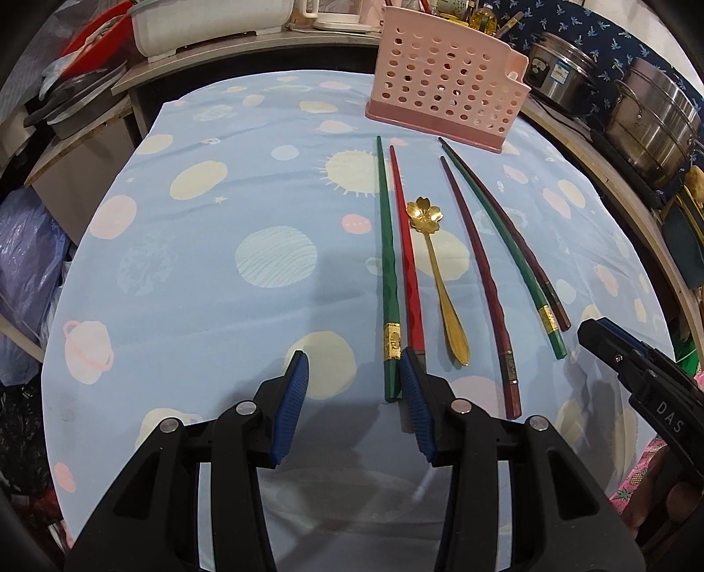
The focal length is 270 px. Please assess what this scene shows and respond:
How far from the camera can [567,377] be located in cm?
13.5

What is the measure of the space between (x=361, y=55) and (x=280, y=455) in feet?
2.76

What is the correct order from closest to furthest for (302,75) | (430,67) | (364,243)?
(364,243) < (430,67) < (302,75)

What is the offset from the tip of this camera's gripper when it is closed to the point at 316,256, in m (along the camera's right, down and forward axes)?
(-0.021, -0.052, 0.029)

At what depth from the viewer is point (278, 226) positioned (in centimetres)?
16.8

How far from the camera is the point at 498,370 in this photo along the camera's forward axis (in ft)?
0.44

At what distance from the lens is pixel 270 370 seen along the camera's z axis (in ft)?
0.40

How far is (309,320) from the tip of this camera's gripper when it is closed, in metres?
0.03

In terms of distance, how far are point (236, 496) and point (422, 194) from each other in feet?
0.72

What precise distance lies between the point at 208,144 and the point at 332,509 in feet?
0.99

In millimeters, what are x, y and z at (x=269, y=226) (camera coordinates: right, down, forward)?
(-54, -38, 167)

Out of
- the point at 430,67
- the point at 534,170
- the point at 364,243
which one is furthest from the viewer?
the point at 534,170

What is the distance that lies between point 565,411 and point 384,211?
189 mm

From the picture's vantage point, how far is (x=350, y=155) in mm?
223

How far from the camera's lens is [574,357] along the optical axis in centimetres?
14.4

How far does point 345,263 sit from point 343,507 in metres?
0.13

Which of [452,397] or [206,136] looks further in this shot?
[206,136]

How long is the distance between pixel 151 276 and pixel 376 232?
15.1cm

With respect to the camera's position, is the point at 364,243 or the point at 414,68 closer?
the point at 364,243

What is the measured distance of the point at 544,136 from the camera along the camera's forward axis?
0.42 metres

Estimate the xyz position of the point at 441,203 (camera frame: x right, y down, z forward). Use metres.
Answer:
(0.072, -0.066, 0.203)

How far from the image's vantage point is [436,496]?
0.10m

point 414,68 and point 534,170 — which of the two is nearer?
point 414,68

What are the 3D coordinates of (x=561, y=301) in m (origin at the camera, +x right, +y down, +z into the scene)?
(0.167, 0.012, 0.169)

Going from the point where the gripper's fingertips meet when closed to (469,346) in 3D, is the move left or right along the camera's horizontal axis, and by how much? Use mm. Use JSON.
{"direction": "right", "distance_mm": 67}

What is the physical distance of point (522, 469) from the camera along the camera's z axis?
54mm

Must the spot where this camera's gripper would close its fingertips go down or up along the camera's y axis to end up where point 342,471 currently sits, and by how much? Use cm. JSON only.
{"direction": "down", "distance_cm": 4.9}
